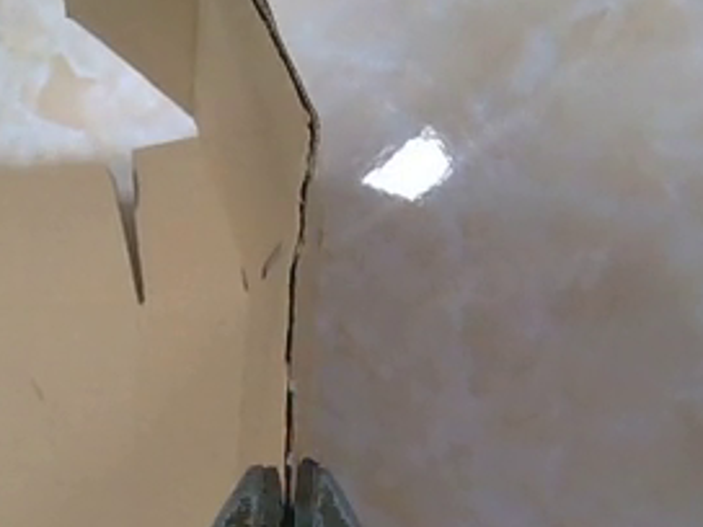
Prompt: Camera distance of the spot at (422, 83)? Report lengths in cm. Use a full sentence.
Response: The range from the camera to the spot at (422, 83) is 39.1 cm.

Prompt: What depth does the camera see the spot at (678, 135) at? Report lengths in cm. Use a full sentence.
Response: The camera sees the spot at (678, 135) at a depth of 34.9 cm.

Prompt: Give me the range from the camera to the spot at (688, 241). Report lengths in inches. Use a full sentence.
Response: The estimated depth of the spot at (688, 241) from the camera is 13.4 in.

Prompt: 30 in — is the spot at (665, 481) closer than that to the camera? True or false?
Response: true

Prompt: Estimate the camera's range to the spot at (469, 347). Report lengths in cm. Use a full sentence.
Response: The estimated depth of the spot at (469, 347) from the camera is 36.1 cm.

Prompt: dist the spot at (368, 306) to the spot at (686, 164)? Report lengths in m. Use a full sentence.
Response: The distance separating the spot at (368, 306) and the spot at (686, 164) is roughly 0.121 m.

